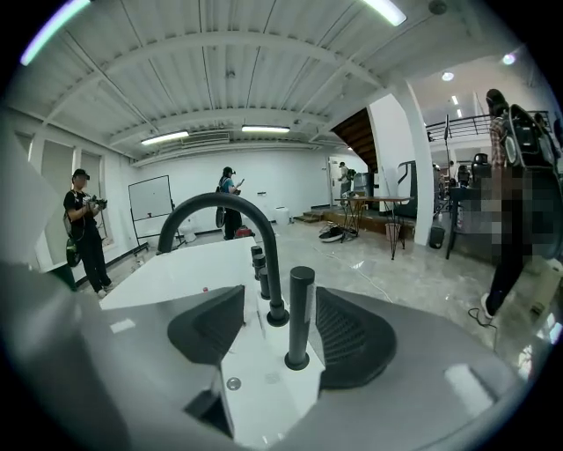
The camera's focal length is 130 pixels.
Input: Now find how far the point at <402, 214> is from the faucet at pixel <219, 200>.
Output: about 10.6ft
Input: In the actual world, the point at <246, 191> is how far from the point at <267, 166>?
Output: about 3.7ft
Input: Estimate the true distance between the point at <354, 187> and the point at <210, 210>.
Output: about 15.5ft
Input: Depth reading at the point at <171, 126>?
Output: about 6.7ft
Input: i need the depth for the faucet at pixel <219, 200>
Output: about 0.7ft
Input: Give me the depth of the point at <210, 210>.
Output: about 13.4ft
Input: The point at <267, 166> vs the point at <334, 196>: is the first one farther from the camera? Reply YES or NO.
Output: NO
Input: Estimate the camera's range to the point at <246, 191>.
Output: about 14.2ft
